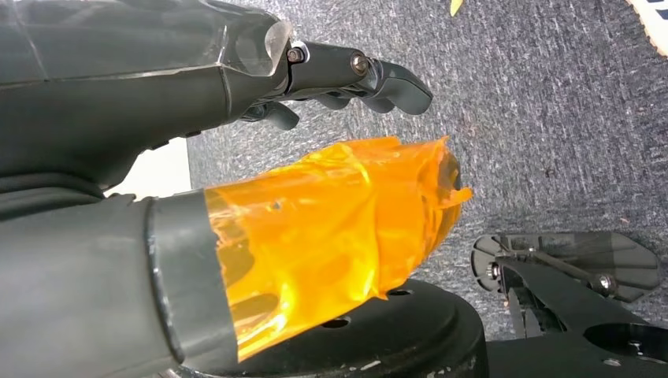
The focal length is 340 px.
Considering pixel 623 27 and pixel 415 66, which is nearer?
pixel 623 27

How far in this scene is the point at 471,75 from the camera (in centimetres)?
53.8

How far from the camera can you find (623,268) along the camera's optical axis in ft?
1.345

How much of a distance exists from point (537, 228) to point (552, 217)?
2.5 cm

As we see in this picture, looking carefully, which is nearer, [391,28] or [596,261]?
[596,261]

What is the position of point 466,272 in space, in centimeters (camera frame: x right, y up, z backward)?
(21.7, -13.2, -55.7)

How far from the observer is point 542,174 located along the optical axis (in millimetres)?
476

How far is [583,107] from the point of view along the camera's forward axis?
0.442 metres

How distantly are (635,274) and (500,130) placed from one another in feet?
0.805

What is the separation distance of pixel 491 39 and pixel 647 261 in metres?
0.360

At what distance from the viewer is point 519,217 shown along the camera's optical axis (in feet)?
1.638

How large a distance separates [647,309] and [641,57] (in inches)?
11.95

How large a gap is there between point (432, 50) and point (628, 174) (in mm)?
336

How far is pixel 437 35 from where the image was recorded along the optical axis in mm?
573

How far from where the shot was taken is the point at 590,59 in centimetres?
43.6

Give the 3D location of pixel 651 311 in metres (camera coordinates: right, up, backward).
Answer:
(0.380, -0.144, -0.405)

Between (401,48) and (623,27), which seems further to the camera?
(401,48)

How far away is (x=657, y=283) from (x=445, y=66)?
16.04 inches

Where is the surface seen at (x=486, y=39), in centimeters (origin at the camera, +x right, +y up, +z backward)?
(23.4, 23.4, -52.1)

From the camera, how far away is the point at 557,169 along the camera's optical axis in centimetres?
46.4

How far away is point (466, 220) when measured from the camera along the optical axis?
0.552m
